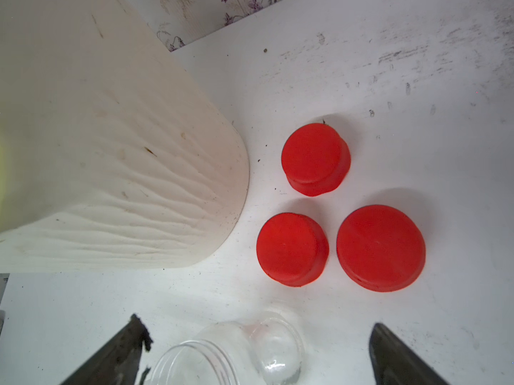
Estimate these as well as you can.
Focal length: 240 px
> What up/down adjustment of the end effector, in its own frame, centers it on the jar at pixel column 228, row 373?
2.2 in down
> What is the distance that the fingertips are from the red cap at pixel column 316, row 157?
approximately 7.3 in
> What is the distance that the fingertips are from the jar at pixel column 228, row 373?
approximately 2.4 in
